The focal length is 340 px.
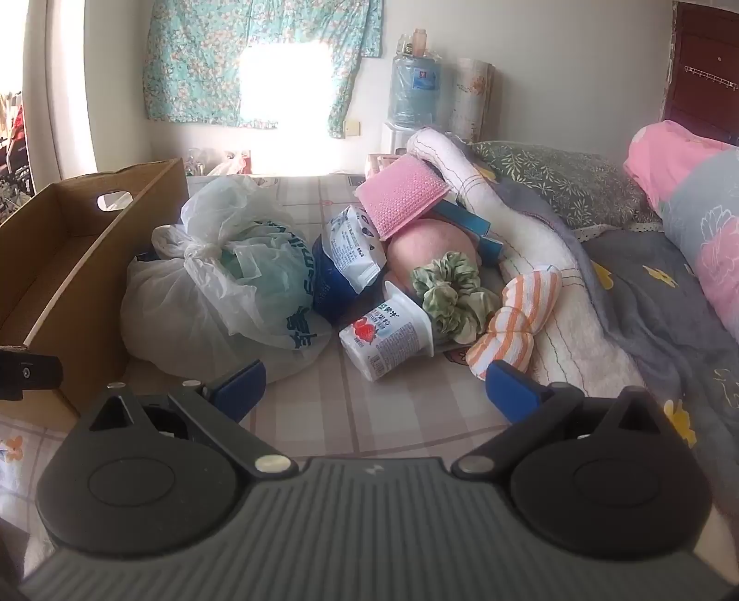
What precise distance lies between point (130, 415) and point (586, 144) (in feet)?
8.583

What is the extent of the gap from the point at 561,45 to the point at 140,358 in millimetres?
2418

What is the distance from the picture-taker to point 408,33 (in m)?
1.441

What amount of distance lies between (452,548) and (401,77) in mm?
1809

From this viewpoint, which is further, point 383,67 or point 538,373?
point 383,67

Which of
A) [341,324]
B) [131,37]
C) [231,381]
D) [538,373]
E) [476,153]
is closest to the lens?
[231,381]

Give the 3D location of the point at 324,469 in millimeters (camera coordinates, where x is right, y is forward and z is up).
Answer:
(-9, 55, -33)

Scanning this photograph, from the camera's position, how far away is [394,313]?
0.281 m

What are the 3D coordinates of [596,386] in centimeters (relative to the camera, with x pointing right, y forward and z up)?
(18.3, 23.6, -8.7)

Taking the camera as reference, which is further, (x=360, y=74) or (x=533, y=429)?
(x=360, y=74)

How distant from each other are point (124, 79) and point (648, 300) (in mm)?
2195

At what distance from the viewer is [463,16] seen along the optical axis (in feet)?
4.757

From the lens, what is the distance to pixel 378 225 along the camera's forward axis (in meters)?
0.346

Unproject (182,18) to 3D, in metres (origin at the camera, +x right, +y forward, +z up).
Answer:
(-1.052, 1.245, 1.438)

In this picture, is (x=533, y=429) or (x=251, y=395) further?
(x=251, y=395)

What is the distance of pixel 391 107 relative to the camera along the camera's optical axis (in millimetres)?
1631

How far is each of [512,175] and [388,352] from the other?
408 millimetres

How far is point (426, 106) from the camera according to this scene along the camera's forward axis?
5.205 feet

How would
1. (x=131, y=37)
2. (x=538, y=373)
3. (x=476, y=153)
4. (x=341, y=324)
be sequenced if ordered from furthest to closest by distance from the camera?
(x=131, y=37)
(x=476, y=153)
(x=341, y=324)
(x=538, y=373)

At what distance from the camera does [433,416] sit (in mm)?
265

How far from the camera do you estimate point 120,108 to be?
1277 millimetres

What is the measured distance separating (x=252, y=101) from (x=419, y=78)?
2.990 feet

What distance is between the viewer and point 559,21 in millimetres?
1441
